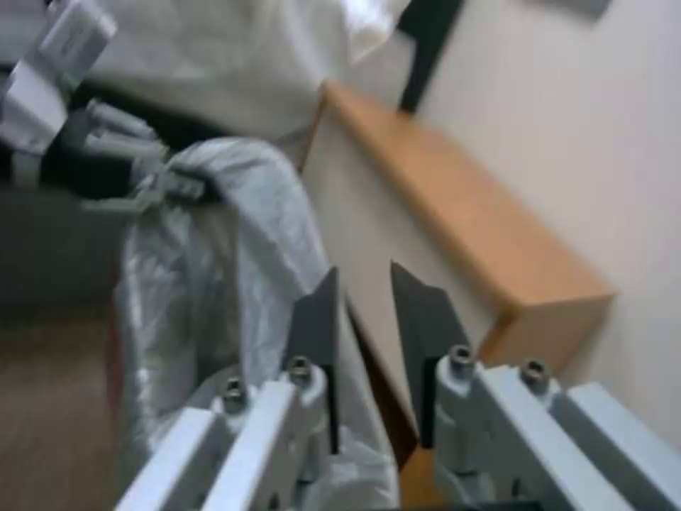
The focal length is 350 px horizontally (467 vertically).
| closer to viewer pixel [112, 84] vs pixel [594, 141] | Pixel [112, 84] |
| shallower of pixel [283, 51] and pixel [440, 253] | Pixel [440, 253] |
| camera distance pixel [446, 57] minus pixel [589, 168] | 0.19 metres |
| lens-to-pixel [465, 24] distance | 0.73 metres |
